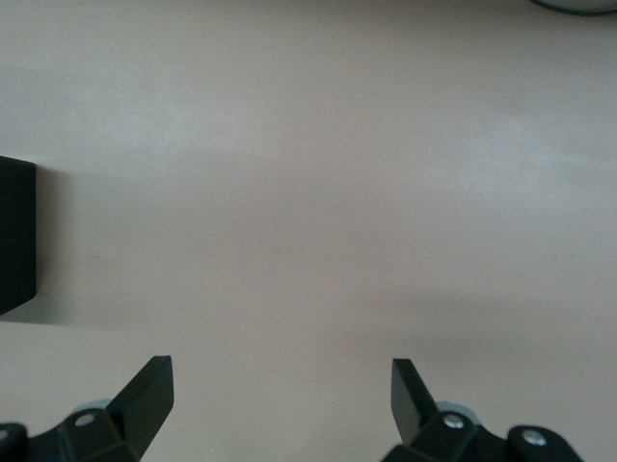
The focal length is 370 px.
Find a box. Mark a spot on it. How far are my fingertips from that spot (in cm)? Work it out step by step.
Where the fingertips would meet: at (286, 368), depth ≈ 16.4 cm
Box: at (16, 236), depth ≈ 54.4 cm
Forward = object depth - fingertip depth = 54.4 - 16.4 = 38.0 cm
Right of the fingertips ≈ -42.2 cm
Down from the fingertips ≈ -5.4 cm
Distance = sqrt(forward^2 + right^2 + down^2) = sqrt(38.0^2 + (-42.2)^2 + (-5.4)^2) = 57.0 cm
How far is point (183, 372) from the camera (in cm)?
62.5
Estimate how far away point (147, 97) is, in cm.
57.5
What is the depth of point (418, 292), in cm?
61.8
